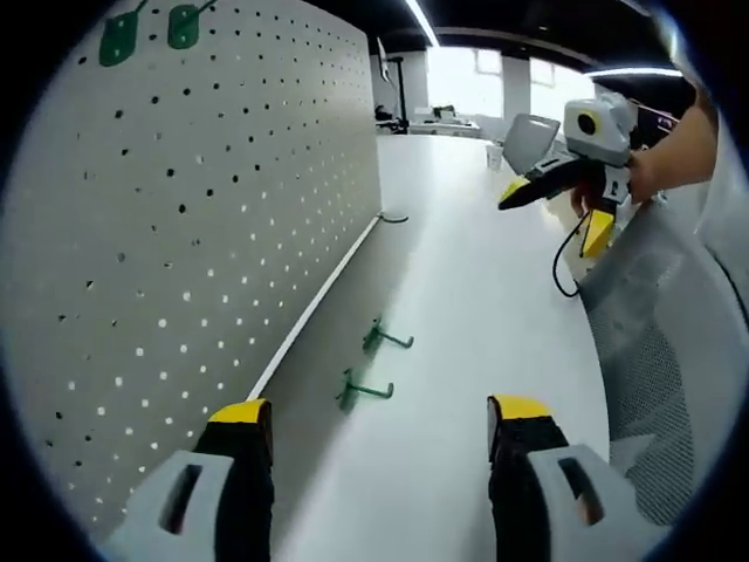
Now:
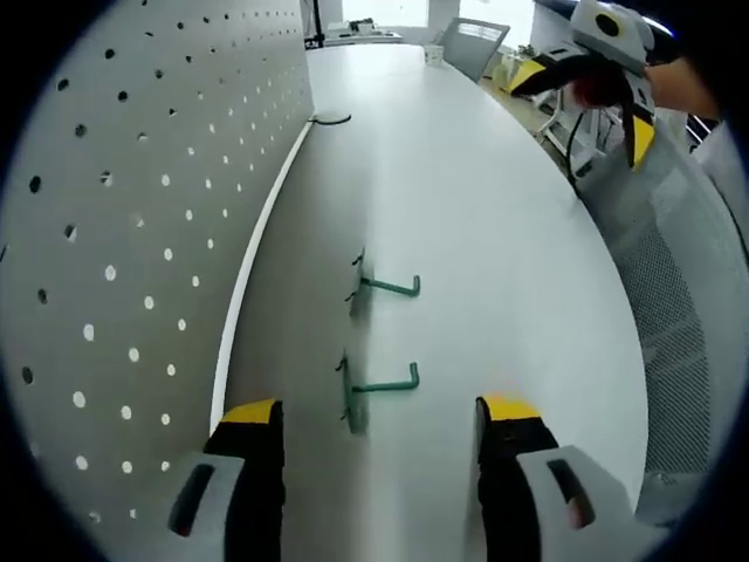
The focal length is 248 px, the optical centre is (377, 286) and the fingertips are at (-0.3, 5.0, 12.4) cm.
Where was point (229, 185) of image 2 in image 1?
[295, 256]
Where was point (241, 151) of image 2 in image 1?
[309, 229]
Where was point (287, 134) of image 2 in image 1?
[355, 225]
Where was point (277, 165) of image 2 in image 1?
[343, 248]
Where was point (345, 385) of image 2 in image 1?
[346, 381]
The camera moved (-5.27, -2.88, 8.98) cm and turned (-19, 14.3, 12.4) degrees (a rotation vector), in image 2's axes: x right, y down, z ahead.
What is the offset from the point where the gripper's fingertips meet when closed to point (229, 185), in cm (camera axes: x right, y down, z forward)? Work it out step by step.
In image 1: (295, 256)
Lens distortion: too large to triangulate
Estimated depth ≈ 13.5 cm
Right of the camera ≈ -9.9 cm
Down from the camera ≈ -6.7 cm
From the fingertips = (right, down, depth) − fingertips = (-9.9, -6.7, 13.5) − (-0.3, 5.0, 12.4) = (-9.6, -11.7, 1.1) cm
Would the fingertips close on that exact spot? no
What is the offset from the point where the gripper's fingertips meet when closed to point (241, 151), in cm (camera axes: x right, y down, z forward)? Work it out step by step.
In image 1: (309, 229)
Lens distortion: too large to triangulate
Estimated depth ≈ 14.2 cm
Right of the camera ≈ -9.9 cm
Down from the camera ≈ -9.8 cm
From the fingertips = (right, down, depth) − fingertips = (-9.9, -9.8, 14.2) − (-0.3, 5.0, 12.4) = (-9.6, -14.8, 1.8) cm
Would the fingertips close on that exact spot? no
